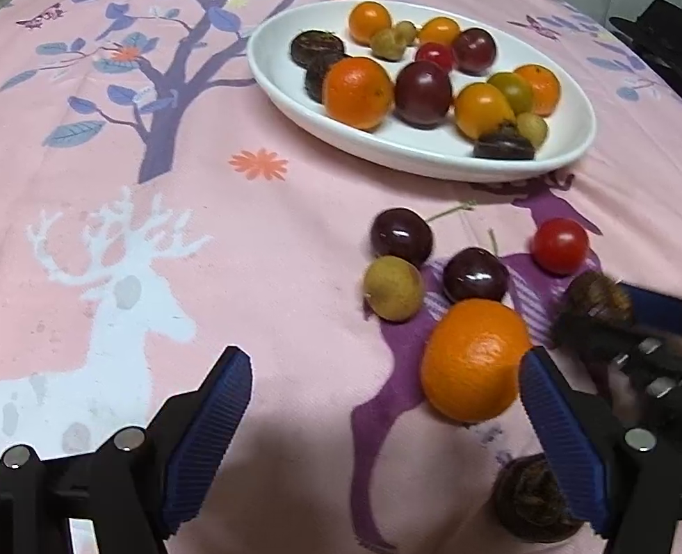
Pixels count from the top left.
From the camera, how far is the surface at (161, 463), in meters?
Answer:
Somewhere near 0.074 meters.
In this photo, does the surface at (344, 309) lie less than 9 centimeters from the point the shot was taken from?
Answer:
no
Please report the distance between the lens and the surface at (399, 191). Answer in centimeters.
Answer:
That's 22.9 centimeters.
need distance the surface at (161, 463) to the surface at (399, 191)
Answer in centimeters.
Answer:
roughly 18.9 centimeters
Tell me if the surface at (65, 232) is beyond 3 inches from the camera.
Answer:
yes
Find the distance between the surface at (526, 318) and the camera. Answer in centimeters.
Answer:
18.9 centimeters, roughly.
